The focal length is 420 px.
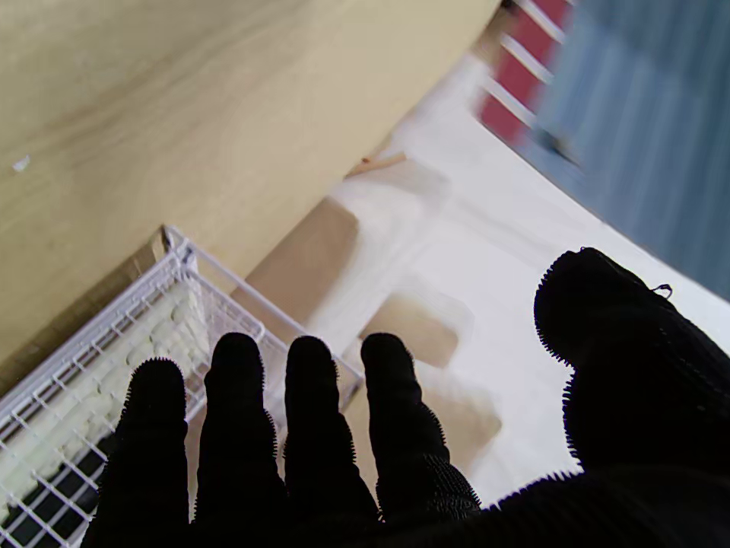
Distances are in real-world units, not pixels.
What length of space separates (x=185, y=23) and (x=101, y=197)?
3.73 inches

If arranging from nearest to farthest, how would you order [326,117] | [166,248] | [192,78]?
[192,78]
[166,248]
[326,117]

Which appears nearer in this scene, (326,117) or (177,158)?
(177,158)

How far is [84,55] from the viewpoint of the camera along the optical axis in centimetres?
15.3

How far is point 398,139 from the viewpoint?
71.3 centimetres

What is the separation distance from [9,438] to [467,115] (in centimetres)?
75.7

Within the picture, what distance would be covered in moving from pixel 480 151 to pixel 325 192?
0.311 m

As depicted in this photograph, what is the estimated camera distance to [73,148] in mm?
175

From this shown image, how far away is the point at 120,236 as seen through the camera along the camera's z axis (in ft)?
0.801

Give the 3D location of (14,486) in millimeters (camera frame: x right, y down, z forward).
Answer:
(-195, 119, 223)

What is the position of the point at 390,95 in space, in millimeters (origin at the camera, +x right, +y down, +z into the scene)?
(33, -235, 551)

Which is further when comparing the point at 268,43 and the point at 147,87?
the point at 268,43

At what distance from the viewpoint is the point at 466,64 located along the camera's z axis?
801 mm

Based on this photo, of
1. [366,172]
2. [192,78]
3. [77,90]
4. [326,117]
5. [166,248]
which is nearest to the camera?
[77,90]

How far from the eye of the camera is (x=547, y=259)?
66.3cm

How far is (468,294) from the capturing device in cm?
61.4

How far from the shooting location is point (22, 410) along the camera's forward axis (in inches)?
8.77

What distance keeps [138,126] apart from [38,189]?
0.176 ft

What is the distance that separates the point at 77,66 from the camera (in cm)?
15.3

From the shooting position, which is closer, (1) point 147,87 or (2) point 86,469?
(1) point 147,87

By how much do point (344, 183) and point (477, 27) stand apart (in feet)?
1.299

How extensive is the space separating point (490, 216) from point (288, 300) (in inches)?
13.94

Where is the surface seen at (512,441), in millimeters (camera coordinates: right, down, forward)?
(192, 217, 543)
